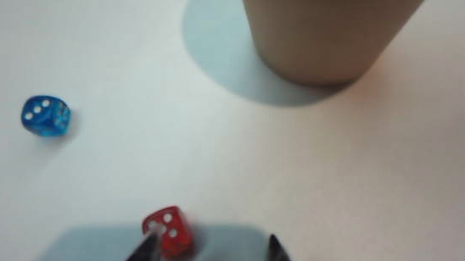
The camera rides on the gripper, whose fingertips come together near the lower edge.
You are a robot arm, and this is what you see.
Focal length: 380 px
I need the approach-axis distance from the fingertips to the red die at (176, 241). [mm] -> Roughly 15 millimeters.
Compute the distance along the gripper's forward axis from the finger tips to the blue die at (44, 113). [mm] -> Roughly 47 millimeters.
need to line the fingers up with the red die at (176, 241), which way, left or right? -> Left.
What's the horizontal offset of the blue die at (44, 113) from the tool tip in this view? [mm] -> Left: 61 millimeters.
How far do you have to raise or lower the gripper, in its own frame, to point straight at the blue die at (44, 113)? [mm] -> Up: 10 millimeters.
